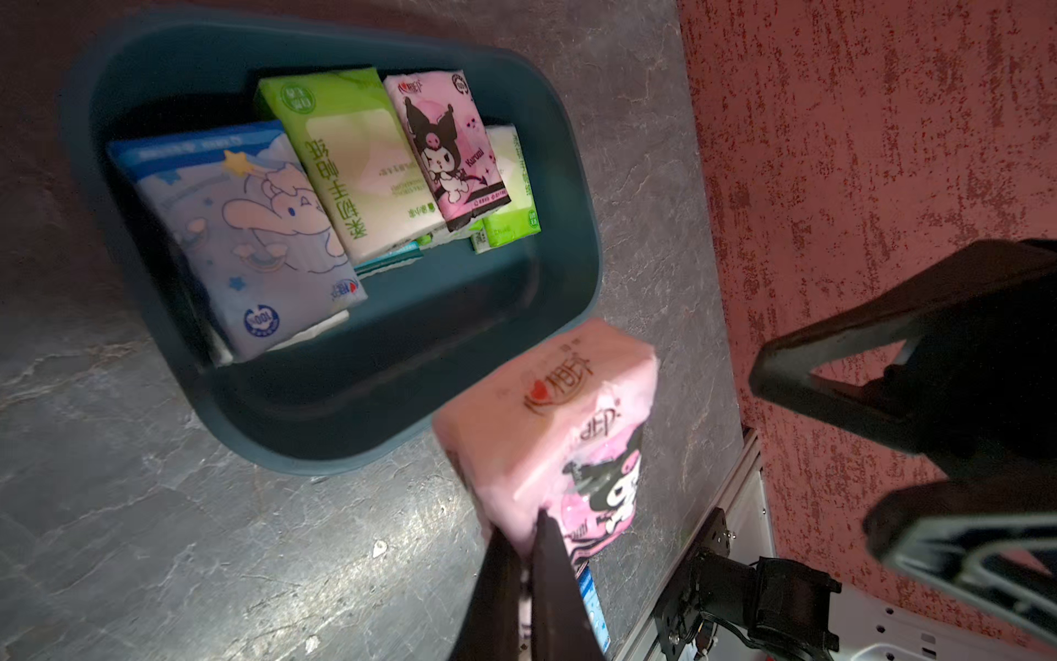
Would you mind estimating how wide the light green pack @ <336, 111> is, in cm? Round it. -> 5
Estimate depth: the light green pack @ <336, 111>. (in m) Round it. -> 0.16
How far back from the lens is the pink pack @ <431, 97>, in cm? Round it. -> 19
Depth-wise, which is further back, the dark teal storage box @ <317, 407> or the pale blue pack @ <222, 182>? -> dark teal storage box
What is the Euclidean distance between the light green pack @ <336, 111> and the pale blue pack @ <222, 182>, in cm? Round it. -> 6
